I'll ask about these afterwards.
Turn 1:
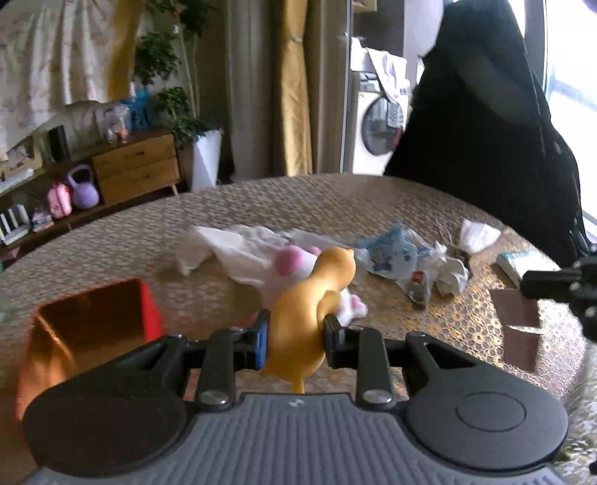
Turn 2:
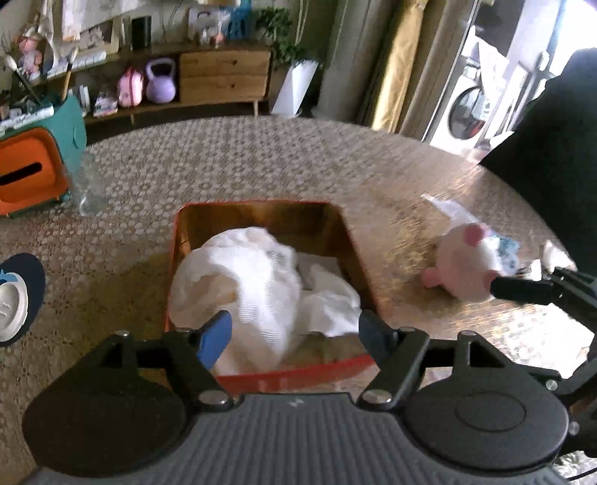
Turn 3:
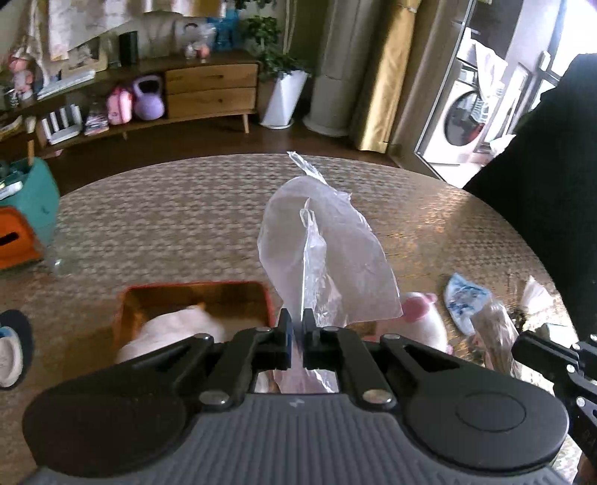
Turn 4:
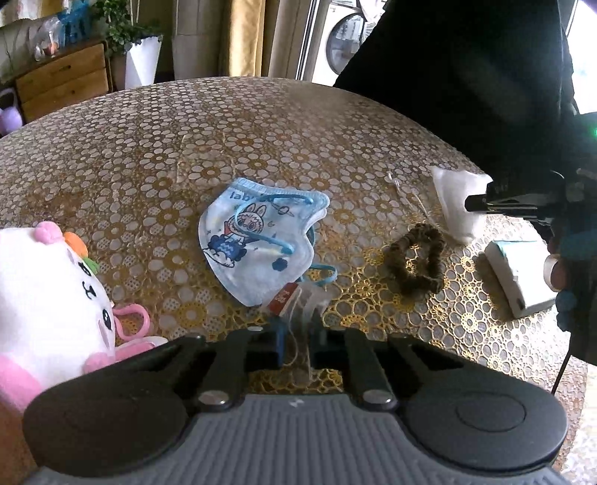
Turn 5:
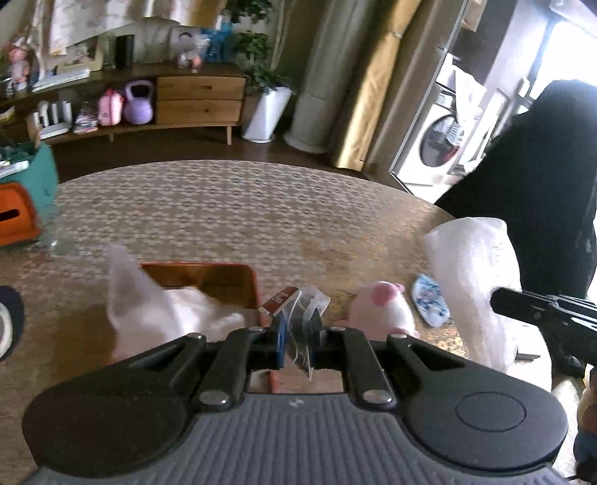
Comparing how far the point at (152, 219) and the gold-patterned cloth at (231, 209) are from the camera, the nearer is the point at (152, 219).
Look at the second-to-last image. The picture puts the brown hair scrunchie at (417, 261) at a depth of 8.6 inches.
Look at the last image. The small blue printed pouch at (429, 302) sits 19.0 inches from the camera.
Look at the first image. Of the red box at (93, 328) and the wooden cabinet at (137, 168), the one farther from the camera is the wooden cabinet.
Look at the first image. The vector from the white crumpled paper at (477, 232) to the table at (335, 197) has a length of 12.6 inches.
